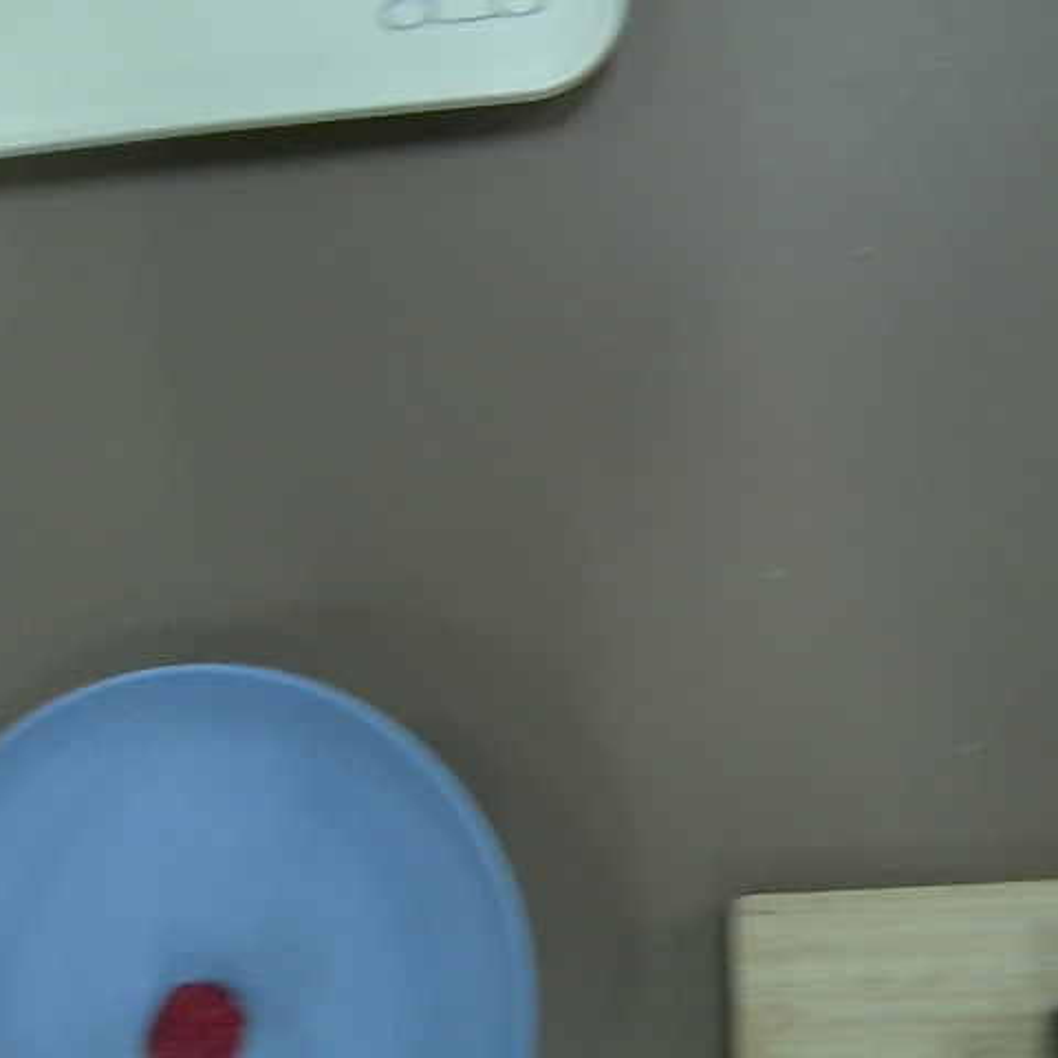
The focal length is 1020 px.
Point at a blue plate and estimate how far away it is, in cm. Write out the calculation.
Pixel: (228, 825)
Edge pixels: (241, 668), (241, 1006)
Apparent size = 1006 - 668 = 338 px
True size ≈ 11.7 cm
Distance = focal length × true size / apparent size = 1020 × 11.7 / 338 = 35.3 cm
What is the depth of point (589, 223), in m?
0.36
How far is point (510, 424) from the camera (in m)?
0.36
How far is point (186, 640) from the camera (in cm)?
36.1
